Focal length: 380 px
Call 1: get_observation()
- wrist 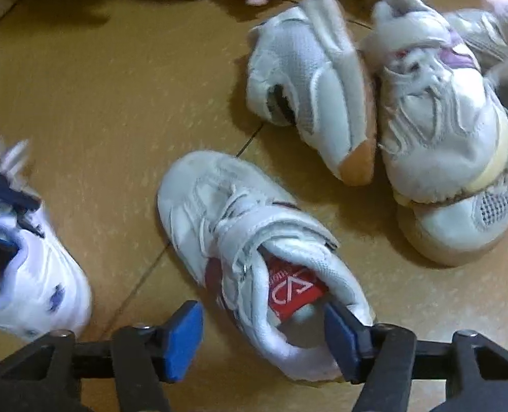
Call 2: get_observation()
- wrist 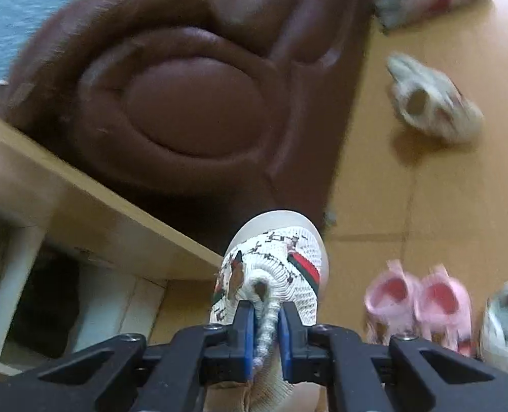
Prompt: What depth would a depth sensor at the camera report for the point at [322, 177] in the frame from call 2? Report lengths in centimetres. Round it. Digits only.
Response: 59

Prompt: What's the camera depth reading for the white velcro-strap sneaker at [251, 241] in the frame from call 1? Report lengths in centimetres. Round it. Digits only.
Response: 17

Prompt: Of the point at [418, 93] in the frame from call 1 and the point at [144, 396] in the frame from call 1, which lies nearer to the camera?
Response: point at [144, 396] in the frame from call 1

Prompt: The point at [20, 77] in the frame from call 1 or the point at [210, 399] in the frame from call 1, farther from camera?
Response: point at [20, 77] in the frame from call 1

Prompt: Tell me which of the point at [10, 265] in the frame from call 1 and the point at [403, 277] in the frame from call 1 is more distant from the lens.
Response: point at [403, 277] in the frame from call 1

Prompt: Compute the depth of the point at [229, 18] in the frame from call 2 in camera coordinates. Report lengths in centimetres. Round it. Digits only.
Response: 47

